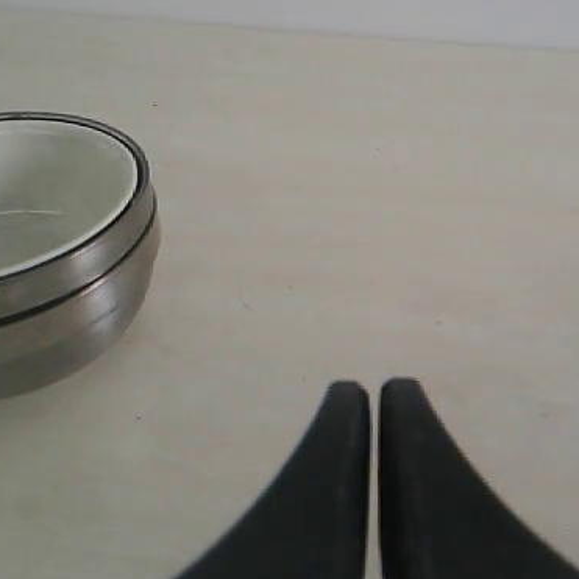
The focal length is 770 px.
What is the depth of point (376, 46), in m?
0.665
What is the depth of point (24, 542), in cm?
28.5
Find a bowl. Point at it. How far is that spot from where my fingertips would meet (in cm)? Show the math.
Where the fingertips would meet: at (376, 432), depth ≈ 12.0 cm
Bowl: at (24, 230), depth ≈ 39.0 cm
Ahead = object depth − fingertip depth = 39.0 − 12.0 = 27.0 cm
Right of the fingertips ≈ -17.9 cm
Down from the fingertips ≈ -3.1 cm
Total distance = √(ahead² + right² + down²) = √(27.0² + (-17.9)² + (-3.1)²) = 32.5 cm
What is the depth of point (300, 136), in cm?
53.2
